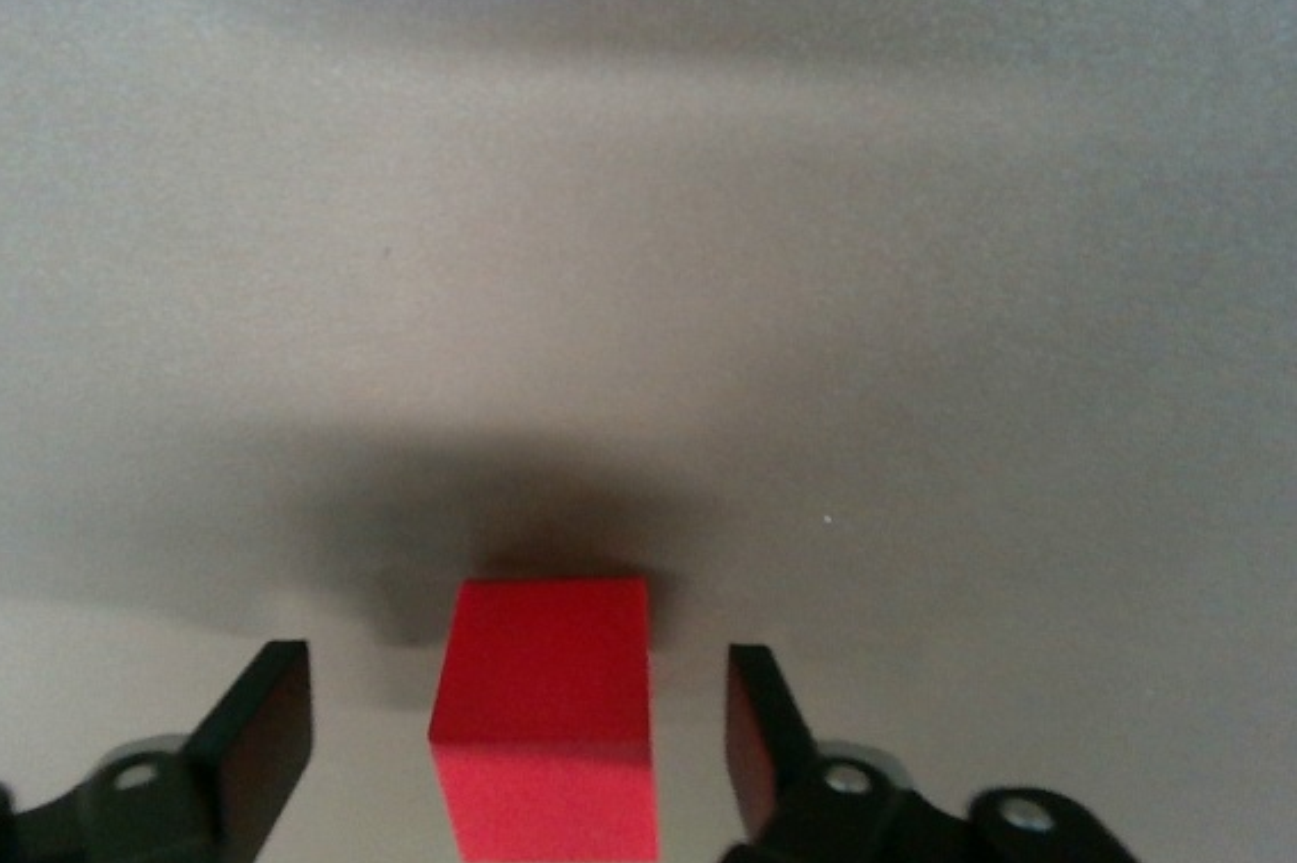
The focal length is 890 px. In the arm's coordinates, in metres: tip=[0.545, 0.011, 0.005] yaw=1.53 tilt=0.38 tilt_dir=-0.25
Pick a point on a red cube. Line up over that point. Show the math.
Red cube: pixel (544, 718)
Where the gripper would land: (517, 714)
Error right in the picture: about 0.008 m
Error up in the picture: about 0.023 m
Picture right, in the arm's axes = (cos(yaw), sin(yaw)) = (cos(1.53), sin(1.53)) = (0.041, 0.999)
Picture up, in the arm's axes = (-sin(yaw), cos(yaw)) = (-0.999, 0.041)
Move = error right * picture right + error up * picture up = 0.008 * (0.041, 0.999) + 0.023 * (-0.999, 0.041) = (-0.023, 0.009) m
New position = tip + move = (0.545, 0.011) + (-0.023, 0.009) = (0.522, 0.020) m
Length of the move = sqrt((-0.023)^2 + 0.009^2) = 0.025 m
Lined up to begin with (within 0.02 m)? 0.025 >= 0.02, so no
